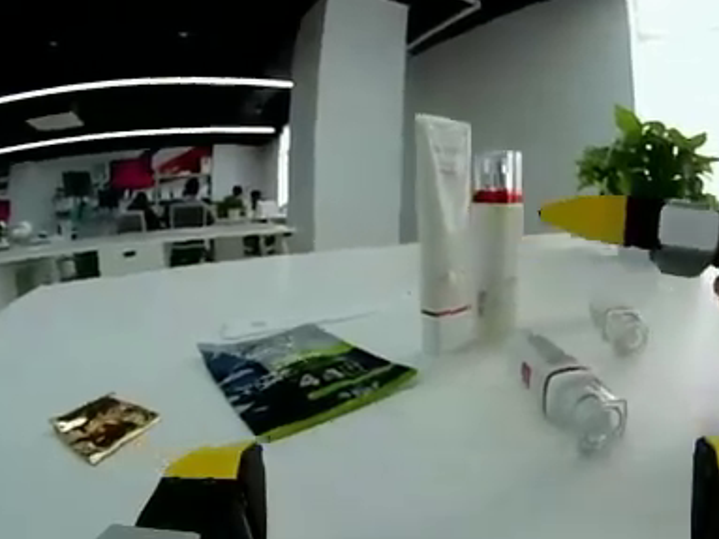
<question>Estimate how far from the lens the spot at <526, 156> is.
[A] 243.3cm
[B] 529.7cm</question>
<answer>A</answer>
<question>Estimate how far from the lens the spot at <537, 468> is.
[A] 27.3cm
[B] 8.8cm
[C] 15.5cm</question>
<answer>C</answer>
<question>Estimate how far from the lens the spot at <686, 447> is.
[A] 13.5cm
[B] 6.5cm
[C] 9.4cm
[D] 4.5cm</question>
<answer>A</answer>
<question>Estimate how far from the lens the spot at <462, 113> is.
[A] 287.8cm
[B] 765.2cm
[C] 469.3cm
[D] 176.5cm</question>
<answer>A</answer>
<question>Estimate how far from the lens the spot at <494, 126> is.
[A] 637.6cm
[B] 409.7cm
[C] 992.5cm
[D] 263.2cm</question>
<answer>D</answer>
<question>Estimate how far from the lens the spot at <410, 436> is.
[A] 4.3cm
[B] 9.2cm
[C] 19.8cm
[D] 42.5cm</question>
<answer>C</answer>
